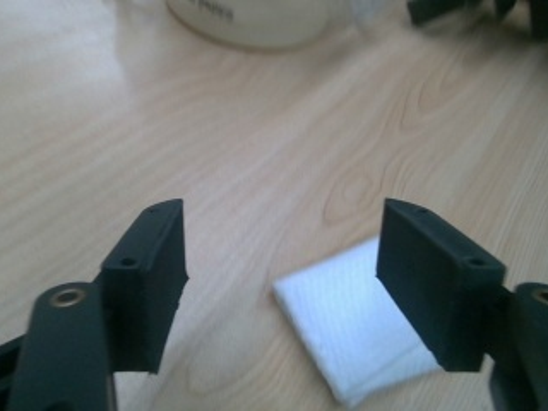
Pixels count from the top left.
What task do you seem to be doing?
Picking up a folded white cloth or tissue

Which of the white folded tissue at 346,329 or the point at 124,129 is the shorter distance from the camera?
the white folded tissue at 346,329

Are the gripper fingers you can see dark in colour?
Yes, your gripper fingers are black.

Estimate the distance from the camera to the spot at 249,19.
roughly 23.8 cm

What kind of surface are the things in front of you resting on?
They are on a light wood-grain tabletop.

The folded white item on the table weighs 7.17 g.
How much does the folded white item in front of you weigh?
7.17 g

